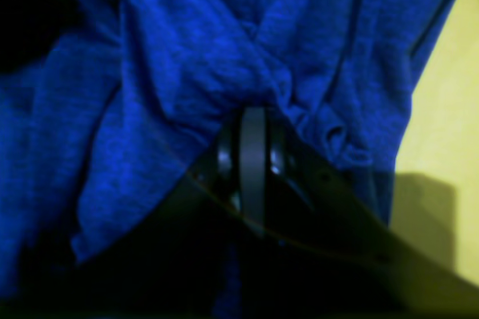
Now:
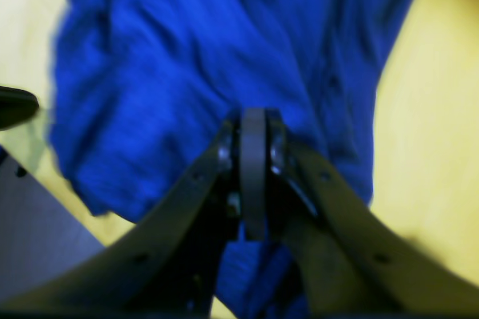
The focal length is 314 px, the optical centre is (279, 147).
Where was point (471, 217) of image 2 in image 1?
out of view
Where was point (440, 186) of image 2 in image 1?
out of view
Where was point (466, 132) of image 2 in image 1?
out of view
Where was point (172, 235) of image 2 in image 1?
on the gripper
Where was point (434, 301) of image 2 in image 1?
on the gripper
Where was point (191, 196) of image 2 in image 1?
on the gripper
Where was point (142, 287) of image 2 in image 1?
on the gripper
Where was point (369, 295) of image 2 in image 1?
on the gripper
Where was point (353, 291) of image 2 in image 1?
on the gripper
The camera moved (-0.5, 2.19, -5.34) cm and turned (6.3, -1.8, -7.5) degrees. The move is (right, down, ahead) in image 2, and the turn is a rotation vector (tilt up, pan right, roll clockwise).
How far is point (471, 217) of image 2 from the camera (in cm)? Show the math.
Match in image 1: out of view, so can't triangulate
Estimated depth ≈ 15.2 cm
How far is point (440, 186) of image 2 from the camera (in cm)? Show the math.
Match in image 1: out of view, so can't triangulate
Estimated depth ≈ 15.8 cm
